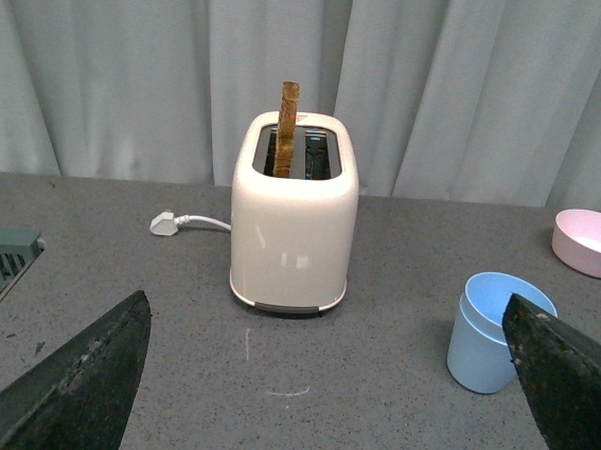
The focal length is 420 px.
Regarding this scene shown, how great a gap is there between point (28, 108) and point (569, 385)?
76.4cm

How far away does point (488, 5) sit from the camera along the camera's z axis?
1.808ft

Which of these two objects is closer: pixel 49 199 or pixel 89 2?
pixel 89 2

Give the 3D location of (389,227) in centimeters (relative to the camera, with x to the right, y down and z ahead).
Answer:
(13.5, 0.3, 64.9)

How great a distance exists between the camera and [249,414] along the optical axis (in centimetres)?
37.0

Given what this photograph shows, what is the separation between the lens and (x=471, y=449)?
0.36m

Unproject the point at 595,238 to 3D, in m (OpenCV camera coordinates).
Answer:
(0.440, 0.021, 0.643)

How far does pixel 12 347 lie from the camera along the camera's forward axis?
408 millimetres

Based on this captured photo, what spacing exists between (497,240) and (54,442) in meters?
0.66

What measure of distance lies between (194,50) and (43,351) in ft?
1.45

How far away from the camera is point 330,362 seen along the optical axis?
425 millimetres

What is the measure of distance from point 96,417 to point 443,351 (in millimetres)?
431

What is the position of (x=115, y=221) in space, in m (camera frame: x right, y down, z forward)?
(-0.270, -0.005, 0.606)

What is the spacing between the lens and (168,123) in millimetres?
664

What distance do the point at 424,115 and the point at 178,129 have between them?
379mm

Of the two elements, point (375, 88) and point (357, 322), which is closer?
point (357, 322)

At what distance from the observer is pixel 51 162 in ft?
2.30

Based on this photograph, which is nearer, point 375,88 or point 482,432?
point 482,432

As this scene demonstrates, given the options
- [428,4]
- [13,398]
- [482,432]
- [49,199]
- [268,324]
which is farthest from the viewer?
[49,199]

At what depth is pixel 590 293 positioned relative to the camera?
0.55 meters

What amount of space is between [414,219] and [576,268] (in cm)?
22.5

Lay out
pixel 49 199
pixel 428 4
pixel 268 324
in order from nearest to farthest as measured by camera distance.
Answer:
1. pixel 268 324
2. pixel 428 4
3. pixel 49 199

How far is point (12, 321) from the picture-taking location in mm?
436
